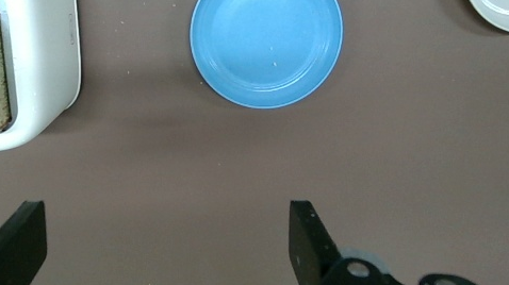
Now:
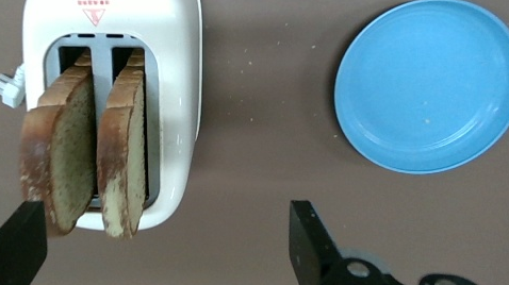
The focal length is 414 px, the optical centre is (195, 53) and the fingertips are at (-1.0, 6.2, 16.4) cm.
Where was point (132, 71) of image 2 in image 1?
out of view
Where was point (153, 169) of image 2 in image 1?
[13, 95]
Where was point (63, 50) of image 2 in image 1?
out of view
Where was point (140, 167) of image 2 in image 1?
out of view
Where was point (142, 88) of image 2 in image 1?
out of view
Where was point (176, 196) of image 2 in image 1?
[38, 118]
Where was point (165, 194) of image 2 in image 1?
[24, 114]
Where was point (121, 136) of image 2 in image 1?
out of view
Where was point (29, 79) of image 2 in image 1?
out of view
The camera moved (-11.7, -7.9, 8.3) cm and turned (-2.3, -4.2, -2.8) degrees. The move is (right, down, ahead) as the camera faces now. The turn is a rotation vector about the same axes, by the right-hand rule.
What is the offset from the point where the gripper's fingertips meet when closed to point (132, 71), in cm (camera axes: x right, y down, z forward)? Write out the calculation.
Same point in image 1: out of view, so can't triangulate
Depth ≈ 31.8 cm
Right of the camera = (x − centre x) × depth / focal length = (132 − 195) × 31.8 / 414 = -4.8 cm
Down from the camera = (y − centre y) × depth / focal length = (71 − 53) × 31.8 / 414 = 1.4 cm
Offset = (right, down, depth) − fingertips = (-4.8, 1.4, 31.8) − (-1.0, 6.2, 16.4) = (-3.8, -4.8, 15.4) cm
Would closing now pinch that exact spot? no
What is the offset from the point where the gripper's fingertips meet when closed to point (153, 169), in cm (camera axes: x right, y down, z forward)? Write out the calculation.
Same point in image 1: (13, 95)
Lens distortion: small
Corrected for the turn = (13, 95) rotated by (2.3, 4.2, 2.8) degrees = (47, 69)
Shift in x = 47 − 153 = -106 px
Pixels from centre = 47 − 195 = -148 px
Depth = (focal length × move right − pixels from centre × move ahead) / shift = (414 × (-11.7) − (-148) × 8.3) / (-106) = (-4843.8 − (-1228.4)) / (-106) = -3615.4 / (-106) = 34.1 cm
Right of the camera = (x − centre x) × depth / focal length = (153 − 195) × 34.1 / 414 = -3.5 cm
Down from the camera = (y − centre y) × depth / focal length = (169 − 53) × 34.1 / 414 = 9.6 cm
Offset = (right, down, depth) − fingertips = (-3.5, 9.6, 34.1) − (-1.0, 6.2, 16.4) = (-2.5, 3.4, 17.7) cm
Would closing now pinch that exact spot? no
